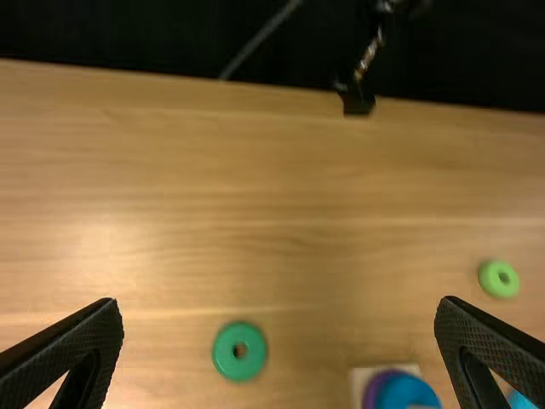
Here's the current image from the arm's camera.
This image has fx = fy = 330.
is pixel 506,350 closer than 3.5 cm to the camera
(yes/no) no
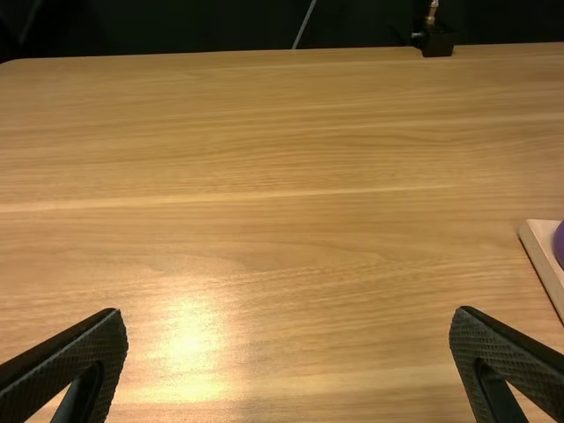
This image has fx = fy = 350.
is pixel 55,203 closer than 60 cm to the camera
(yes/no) yes
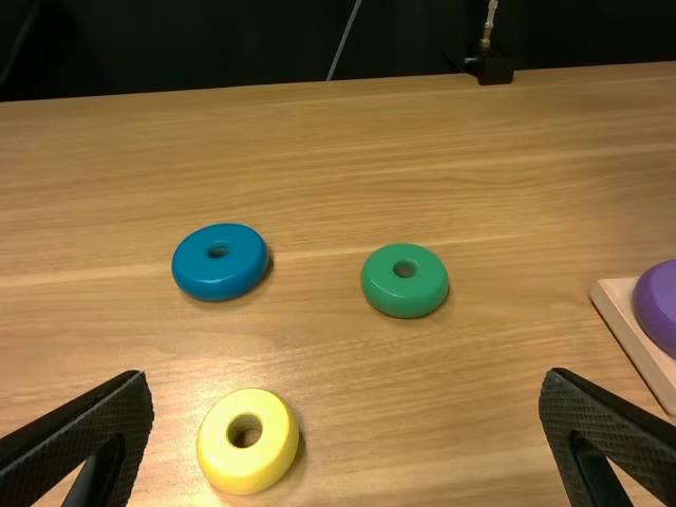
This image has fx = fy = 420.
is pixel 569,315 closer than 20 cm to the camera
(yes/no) no
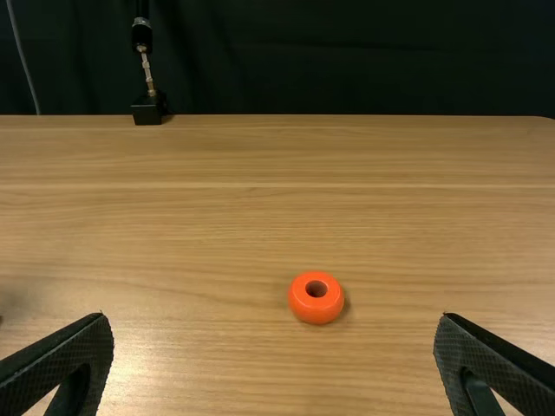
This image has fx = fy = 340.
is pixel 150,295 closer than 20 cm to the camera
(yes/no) no
